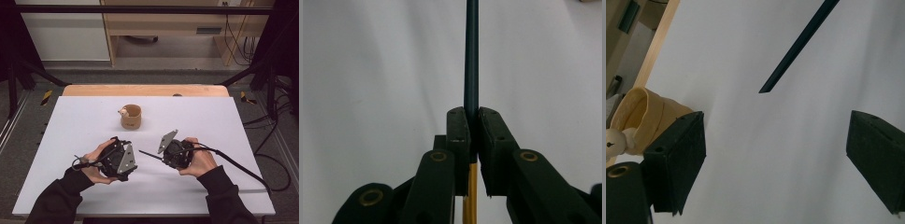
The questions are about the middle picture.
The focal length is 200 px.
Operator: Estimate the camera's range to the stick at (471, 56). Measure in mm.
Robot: 87mm
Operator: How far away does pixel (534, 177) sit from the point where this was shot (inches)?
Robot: 2.3in
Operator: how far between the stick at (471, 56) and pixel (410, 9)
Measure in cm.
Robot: 13.6cm
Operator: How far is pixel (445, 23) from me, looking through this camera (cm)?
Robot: 19.5cm
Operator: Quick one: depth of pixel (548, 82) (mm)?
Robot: 201mm
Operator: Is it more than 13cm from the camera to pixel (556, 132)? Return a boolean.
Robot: True
